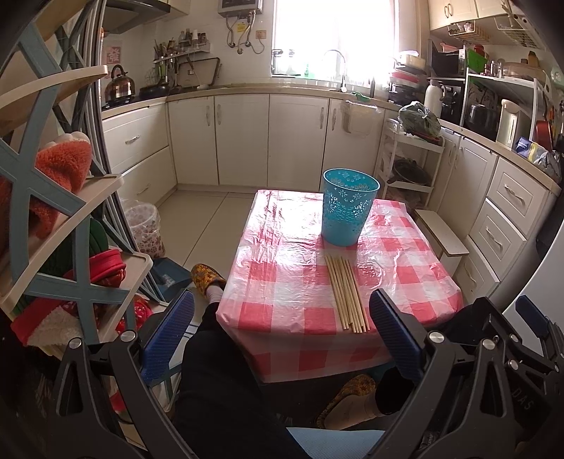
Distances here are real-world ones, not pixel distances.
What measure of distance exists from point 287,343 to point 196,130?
4.719ft

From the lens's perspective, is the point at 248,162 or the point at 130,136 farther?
the point at 248,162

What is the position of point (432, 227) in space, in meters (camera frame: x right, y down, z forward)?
(0.765, -0.011, 0.900)

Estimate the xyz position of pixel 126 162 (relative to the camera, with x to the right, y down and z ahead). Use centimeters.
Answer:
(-87.2, -37.5, 95.8)

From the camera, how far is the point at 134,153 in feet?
3.323

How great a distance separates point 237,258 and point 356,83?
184.7 centimetres

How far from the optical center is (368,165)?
52.95 inches

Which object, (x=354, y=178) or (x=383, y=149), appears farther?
(x=383, y=149)

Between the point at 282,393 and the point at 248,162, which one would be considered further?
the point at 248,162

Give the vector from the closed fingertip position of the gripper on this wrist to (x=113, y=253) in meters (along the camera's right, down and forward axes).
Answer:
(-0.249, 0.001, 0.122)

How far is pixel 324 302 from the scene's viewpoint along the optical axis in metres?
0.378

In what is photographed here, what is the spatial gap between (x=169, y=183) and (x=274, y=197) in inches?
45.52

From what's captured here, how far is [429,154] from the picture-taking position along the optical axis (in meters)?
1.150

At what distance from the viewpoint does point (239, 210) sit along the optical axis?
4.686ft

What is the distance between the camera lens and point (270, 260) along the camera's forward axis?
0.464m

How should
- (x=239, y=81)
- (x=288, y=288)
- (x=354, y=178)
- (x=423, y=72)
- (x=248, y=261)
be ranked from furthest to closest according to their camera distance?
(x=239, y=81)
(x=423, y=72)
(x=354, y=178)
(x=248, y=261)
(x=288, y=288)

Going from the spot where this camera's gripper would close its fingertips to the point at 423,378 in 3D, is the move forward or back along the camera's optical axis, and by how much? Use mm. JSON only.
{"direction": "back", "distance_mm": 85}

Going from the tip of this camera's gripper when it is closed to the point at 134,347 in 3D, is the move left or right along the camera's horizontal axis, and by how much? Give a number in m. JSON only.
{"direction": "left", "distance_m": 0.055}

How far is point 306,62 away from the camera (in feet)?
4.713

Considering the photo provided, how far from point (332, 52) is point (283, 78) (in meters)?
0.502

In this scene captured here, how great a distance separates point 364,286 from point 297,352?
0.614 feet

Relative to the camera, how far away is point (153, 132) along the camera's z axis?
1.145 metres

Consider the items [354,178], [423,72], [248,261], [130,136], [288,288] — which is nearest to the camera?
[288,288]

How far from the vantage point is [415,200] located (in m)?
1.239

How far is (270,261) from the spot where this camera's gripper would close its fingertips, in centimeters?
33.4

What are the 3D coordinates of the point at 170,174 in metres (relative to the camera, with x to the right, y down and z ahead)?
(-0.833, -0.416, 1.464)

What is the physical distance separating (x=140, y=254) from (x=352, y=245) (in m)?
0.472
